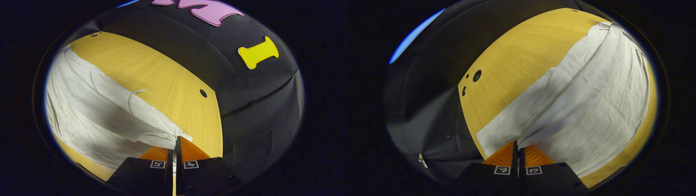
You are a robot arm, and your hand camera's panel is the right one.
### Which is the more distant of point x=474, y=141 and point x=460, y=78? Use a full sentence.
In terms of distance to the camera, between point x=474, y=141 and point x=460, y=78 the larger belongs to point x=460, y=78.

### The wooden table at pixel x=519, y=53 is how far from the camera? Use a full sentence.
The wooden table at pixel x=519, y=53 appears at a camera distance of 241 millimeters.

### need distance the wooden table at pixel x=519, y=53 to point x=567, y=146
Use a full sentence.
The direct distance between the wooden table at pixel x=519, y=53 and point x=567, y=146 works out to 275 millimeters.

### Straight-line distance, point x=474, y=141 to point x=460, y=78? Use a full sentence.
The direct distance between point x=474, y=141 and point x=460, y=78 works out to 371 millimeters.

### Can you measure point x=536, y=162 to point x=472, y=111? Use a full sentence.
Measured point to point, point x=536, y=162 and point x=472, y=111 are 259 millimeters apart.

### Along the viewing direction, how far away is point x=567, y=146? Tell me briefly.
Along the camera's viewing axis, point x=567, y=146 is 107 millimeters out.

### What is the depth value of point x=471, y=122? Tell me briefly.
In camera coordinates, point x=471, y=122 has a depth of 251 millimeters.

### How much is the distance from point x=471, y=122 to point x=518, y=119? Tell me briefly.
The estimated distance from point x=518, y=119 to point x=471, y=122 is 184 millimeters.

